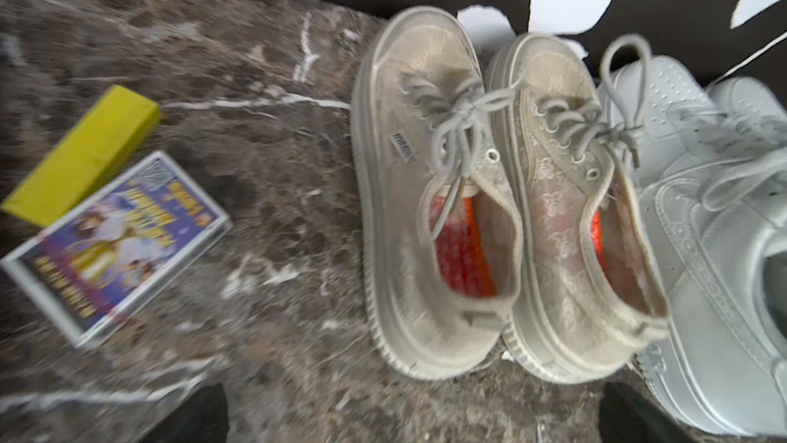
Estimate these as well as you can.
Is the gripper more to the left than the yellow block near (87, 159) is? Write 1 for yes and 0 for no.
0

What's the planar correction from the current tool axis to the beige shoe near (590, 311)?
9.7 cm to the right / 5.8 cm down.

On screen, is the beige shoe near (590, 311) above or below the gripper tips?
Above.

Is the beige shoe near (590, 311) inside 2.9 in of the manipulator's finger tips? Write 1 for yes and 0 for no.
0

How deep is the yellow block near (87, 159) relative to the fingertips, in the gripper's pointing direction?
~14.5 cm.

